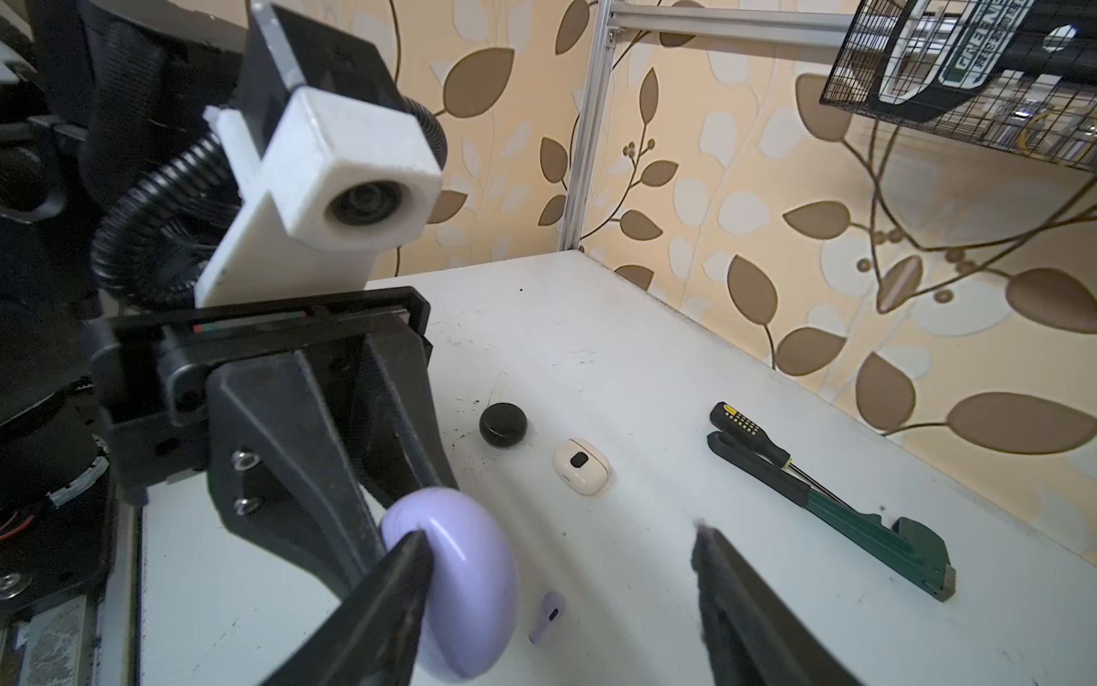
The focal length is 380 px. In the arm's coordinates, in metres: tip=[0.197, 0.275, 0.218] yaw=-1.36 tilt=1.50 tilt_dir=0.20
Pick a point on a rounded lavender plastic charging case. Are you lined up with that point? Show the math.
Rounded lavender plastic charging case: at (470, 615)
Spot straight below the gripper: below the picture
Gap right in the picture ≈ -0.019 m
Gap up in the picture ≈ -0.006 m, ignoring height (the point only appears above the landing spot because of the viewpoint)
Picture right, in the arm's axes = (cos(yaw), sin(yaw)) = (cos(-1.36), sin(-1.36)) = (0.209, -0.978)
Picture up, in the arm's axes = (-sin(yaw), cos(yaw)) = (0.978, 0.209)
Move = gap right · picture right + gap up · picture up = -0.019 · (0.209, -0.978) + (-0.006) · (0.978, 0.209) = (-0.010, 0.017) m
New position = tip + move = (0.197, 0.275) + (-0.010, 0.017) = (0.187, 0.292) m
Distance to move = √((-0.010)² + 0.017²) = 0.01972 m
Lined up (within 0.02 m)? 0.01972 < 0.02, so yes
